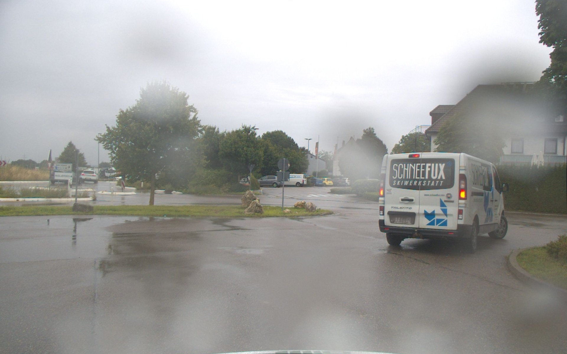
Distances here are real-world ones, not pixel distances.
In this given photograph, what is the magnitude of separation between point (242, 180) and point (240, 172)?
2.72 ft

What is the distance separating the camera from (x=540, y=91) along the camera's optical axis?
10203 millimetres

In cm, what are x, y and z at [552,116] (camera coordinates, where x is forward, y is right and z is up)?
(937, 520, 107)

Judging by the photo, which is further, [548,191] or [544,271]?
[548,191]

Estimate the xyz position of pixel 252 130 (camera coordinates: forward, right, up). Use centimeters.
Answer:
(4875, -367, 429)

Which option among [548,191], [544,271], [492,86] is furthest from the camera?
[492,86]

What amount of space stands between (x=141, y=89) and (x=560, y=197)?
25327 millimetres

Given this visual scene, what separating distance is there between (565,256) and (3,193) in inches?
1372

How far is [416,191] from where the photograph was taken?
9.61 metres

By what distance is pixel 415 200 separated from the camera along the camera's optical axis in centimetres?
958

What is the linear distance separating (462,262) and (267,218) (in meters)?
9.77

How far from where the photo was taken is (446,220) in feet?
30.5

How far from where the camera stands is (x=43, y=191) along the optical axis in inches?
1285

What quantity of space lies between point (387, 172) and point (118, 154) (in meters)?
15.8

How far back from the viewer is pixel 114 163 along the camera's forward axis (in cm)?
2186

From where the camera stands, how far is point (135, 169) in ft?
71.2

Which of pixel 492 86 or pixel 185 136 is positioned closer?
pixel 185 136

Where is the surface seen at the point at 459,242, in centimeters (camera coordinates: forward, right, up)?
(953, 341, -130)

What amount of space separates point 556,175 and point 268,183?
4083 cm

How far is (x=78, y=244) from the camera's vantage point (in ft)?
32.2

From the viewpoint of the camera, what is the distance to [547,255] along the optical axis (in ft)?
29.1

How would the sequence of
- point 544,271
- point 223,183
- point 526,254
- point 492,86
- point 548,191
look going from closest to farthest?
point 544,271 → point 526,254 → point 548,191 → point 223,183 → point 492,86

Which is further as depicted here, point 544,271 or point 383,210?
point 383,210
